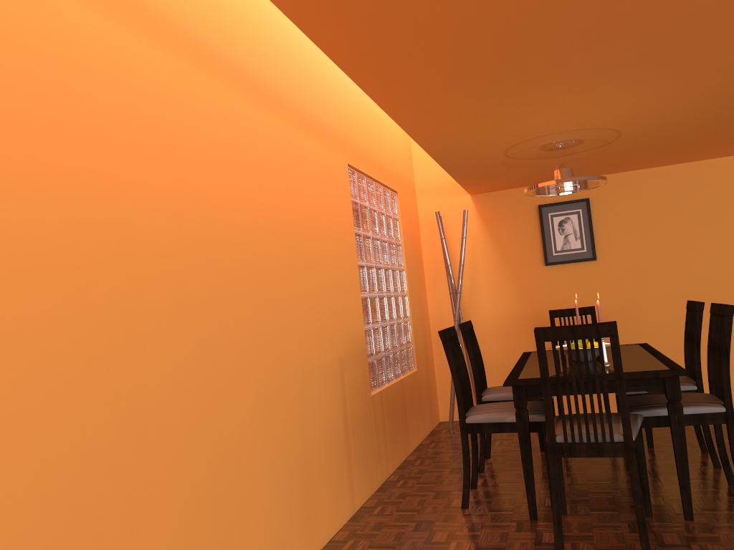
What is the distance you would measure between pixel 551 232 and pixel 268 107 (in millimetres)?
2808

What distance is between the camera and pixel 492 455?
373 cm

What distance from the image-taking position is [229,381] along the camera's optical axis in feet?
6.54

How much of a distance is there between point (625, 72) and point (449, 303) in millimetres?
2733

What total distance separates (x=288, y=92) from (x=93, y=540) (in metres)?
1.93

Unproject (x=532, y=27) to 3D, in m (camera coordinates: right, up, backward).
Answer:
(0.49, 0.74, -1.90)

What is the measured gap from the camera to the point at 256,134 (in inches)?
94.0

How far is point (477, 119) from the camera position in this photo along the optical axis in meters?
2.83

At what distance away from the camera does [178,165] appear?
73.2 inches

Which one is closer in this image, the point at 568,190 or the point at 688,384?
the point at 688,384

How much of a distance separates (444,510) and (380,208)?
1903mm

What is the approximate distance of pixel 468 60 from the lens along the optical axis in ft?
6.91

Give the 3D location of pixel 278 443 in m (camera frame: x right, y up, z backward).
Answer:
(-0.32, -0.60, -2.27)

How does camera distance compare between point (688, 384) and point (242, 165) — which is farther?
point (688, 384)

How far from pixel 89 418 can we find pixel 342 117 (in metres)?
2.38

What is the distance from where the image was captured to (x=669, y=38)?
6.86 ft

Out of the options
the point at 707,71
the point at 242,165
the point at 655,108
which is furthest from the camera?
the point at 655,108

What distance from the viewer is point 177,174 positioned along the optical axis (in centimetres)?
185

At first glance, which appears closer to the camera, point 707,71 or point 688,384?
point 707,71

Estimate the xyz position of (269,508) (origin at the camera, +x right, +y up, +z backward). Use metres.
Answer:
(-0.33, -0.79, -2.15)

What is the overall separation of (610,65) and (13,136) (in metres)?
1.95

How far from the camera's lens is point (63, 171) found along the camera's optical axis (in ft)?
4.66

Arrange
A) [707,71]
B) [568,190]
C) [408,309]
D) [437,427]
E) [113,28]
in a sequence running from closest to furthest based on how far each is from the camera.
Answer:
[113,28] → [707,71] → [568,190] → [408,309] → [437,427]
